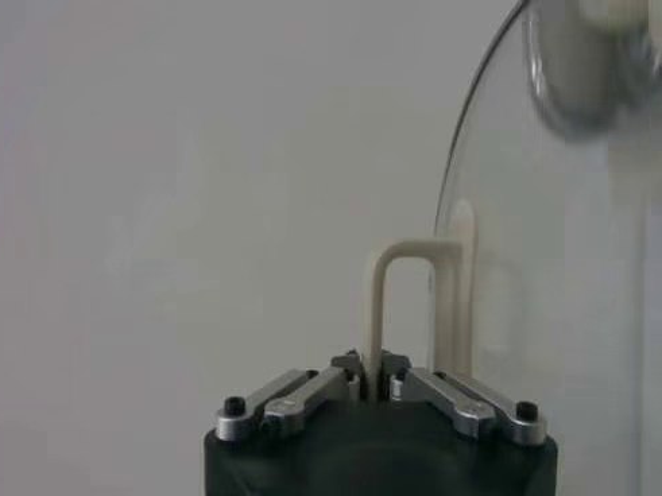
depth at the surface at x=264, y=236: 22.6 inches
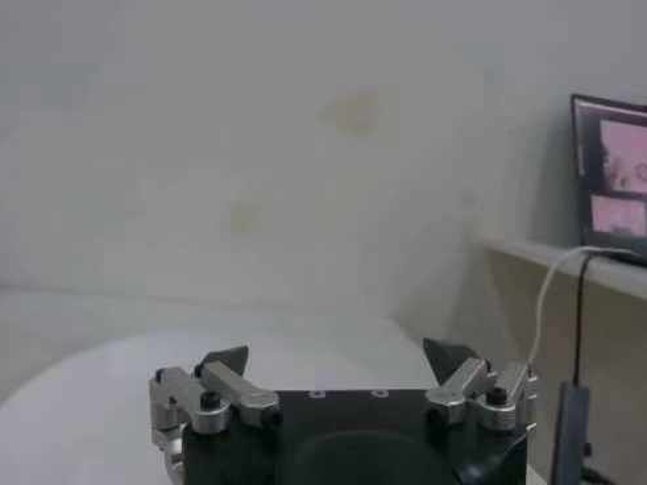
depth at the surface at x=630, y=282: 17.6 inches
